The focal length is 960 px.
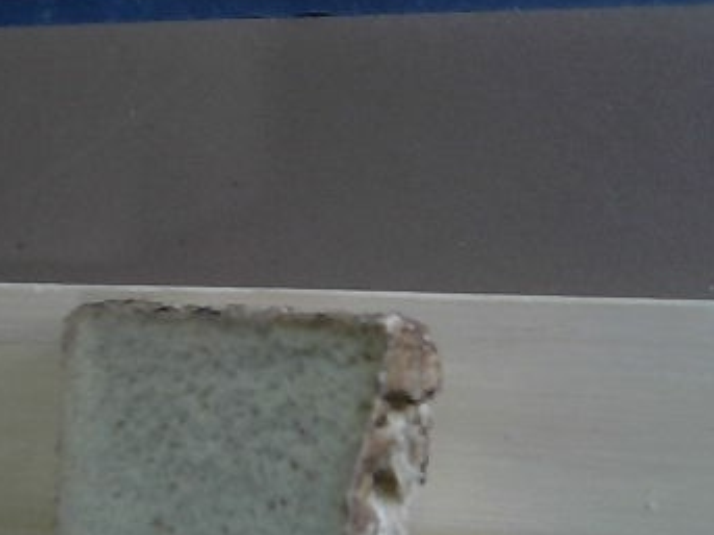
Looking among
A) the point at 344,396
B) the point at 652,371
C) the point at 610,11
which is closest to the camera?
the point at 344,396

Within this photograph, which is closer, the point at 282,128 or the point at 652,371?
the point at 652,371

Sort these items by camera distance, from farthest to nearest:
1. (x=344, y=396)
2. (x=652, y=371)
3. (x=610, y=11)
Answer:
(x=610, y=11)
(x=652, y=371)
(x=344, y=396)

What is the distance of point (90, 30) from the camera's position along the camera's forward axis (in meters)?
0.266

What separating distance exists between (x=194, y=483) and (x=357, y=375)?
0.037m

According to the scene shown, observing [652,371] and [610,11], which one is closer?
[652,371]

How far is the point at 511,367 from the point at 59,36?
0.506 ft

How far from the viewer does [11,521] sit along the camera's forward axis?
24.2 cm

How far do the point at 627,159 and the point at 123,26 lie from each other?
0.140 meters

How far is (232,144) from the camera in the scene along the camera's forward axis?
0.260 metres

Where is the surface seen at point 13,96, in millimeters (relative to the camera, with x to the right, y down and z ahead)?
(-98, -49, 267)

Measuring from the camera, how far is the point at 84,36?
26.6cm

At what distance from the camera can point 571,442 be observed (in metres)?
0.232

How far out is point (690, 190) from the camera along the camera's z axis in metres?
0.247

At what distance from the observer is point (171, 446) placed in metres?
0.178

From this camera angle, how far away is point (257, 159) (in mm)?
259

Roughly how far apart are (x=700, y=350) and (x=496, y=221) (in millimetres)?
57

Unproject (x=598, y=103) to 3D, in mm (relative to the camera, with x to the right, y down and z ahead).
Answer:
(61, -42, 251)

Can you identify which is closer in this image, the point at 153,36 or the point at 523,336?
the point at 523,336

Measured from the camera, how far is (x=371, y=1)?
0.258 meters

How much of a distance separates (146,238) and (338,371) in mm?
107

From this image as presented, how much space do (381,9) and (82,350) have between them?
5.02 inches

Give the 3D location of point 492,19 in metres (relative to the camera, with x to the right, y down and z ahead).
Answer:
(0.035, -0.065, 0.255)
